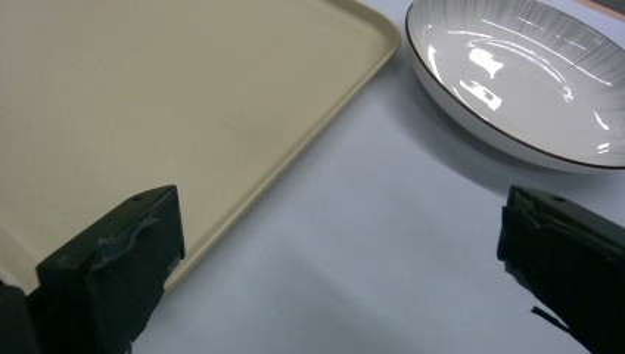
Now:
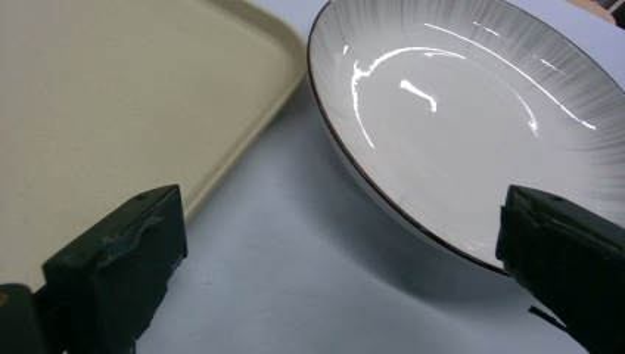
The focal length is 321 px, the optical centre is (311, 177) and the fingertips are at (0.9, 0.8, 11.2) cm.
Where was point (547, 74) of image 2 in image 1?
[583, 57]
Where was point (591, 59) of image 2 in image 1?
[617, 45]
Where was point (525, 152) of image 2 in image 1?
[562, 112]
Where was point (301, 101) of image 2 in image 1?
[394, 65]
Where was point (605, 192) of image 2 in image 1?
out of view
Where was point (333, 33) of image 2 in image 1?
[418, 22]
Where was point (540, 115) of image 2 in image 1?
[576, 88]
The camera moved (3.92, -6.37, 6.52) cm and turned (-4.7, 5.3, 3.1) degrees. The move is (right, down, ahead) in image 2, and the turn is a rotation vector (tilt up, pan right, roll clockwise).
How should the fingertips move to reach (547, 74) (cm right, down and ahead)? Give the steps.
In image 1: (583, 57)
Lens distortion: small
Without the rotation = (583, 57) rotated by (4.7, -5.3, -3.1) degrees = (537, 22)
Disparity in y = 22 − 74 = -52 px
Pixels from centre = 22 − 177 = -155 px
Depth = (focal length × move down − pixels from centre × move ahead) / disparity = (321 × (-6.37) − (-155) × 6.52) / (-52) = (-2044.77 − (-1010.6)) / (-52) = -1034.17 / (-52) = 19.9 cm
Right of the camera ≈ 14.9 cm
Down from the camera ≈ -6.5 cm
Offset = (right, down, depth) − fingertips = (14.9, -6.5, 19.9) − (0.9, 0.8, 11.2) = (14.0, -7.3, 8.7) cm
Is that point where the fingertips would close? no
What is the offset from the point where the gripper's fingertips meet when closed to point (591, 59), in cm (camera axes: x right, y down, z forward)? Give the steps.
In image 1: (617, 45)
Lens distortion: small
Without the rotation = (617, 45) rotated by (4.7, -5.3, -3.1) degrees = (567, 10)
Disparity in y = 10 − 59 = -49 px
Pixels from centre = 10 − 177 = -167 px
Depth = (focal length × move down − pixels from centre × move ahead) / disparity = (321 × (-6.37) − (-167) × 6.52) / (-49) = (-2044.77 − (-1088.84)) / (-49) = -955.93 / (-49) = 19.5 cm
Right of the camera ≈ 17.2 cm
Down from the camera ≈ -7.2 cm
Offset = (right, down, depth) − fingertips = (17.2, -7.2, 19.5) − (0.9, 0.8, 11.2) = (16.3, -8.0, 8.3) cm
Is that point where the fingertips would close? no
